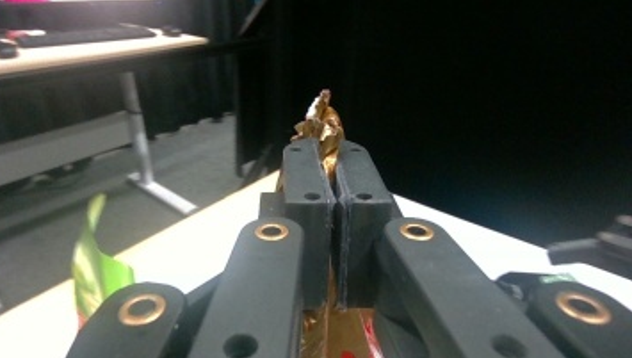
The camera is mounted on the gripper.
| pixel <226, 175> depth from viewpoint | 2.00 m |
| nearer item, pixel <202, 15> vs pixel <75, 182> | Pixel <75, 182> |
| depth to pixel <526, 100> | 0.81 m |
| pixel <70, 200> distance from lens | 1.72 m |
